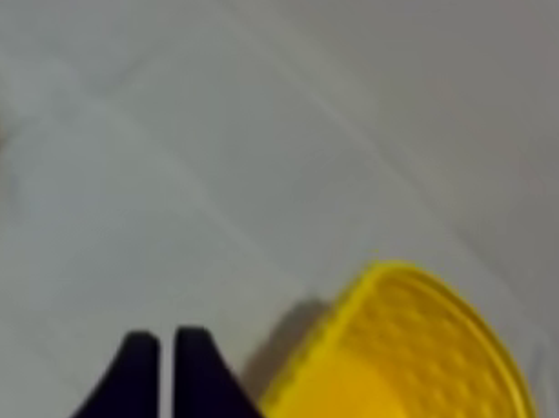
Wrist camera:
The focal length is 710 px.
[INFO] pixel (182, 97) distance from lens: 56 centimeters.
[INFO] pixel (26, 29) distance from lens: 51 centimeters.
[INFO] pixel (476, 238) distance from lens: 68 centimeters.
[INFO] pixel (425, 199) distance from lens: 66 centimeters.
